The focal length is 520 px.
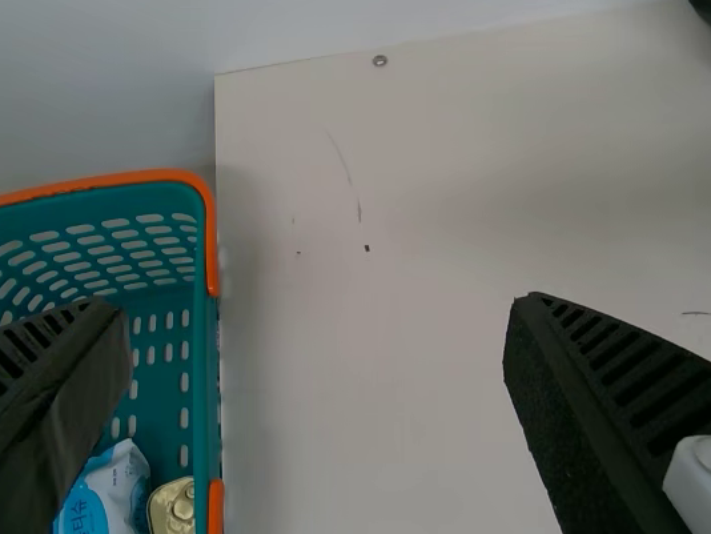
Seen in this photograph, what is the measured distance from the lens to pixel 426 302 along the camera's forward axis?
1.352 feet

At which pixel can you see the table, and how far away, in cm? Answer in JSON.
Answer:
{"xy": [378, 393], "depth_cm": 38.7}

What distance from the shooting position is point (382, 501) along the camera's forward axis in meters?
0.357

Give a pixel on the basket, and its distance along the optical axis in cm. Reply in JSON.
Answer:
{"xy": [208, 247], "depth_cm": 37.6}

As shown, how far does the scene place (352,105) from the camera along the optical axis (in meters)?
0.497

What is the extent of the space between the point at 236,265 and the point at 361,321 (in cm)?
11.8

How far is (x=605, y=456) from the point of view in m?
0.073

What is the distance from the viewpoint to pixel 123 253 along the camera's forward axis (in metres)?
0.516

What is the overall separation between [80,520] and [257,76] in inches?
17.28

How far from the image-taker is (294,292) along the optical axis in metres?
0.426

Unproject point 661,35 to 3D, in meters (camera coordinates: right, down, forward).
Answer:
(0.296, -0.224, 0.497)

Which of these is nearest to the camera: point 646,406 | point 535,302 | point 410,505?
point 646,406

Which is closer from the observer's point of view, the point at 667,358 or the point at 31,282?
the point at 667,358

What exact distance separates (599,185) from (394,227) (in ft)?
0.582

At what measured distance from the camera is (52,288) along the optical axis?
1.753 feet

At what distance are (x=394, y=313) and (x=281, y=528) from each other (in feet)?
0.569

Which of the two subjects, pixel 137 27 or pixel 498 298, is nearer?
pixel 498 298

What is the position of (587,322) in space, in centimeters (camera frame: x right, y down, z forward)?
(4.4, 1.1, 9.8)

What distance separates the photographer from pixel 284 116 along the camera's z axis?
49.9cm
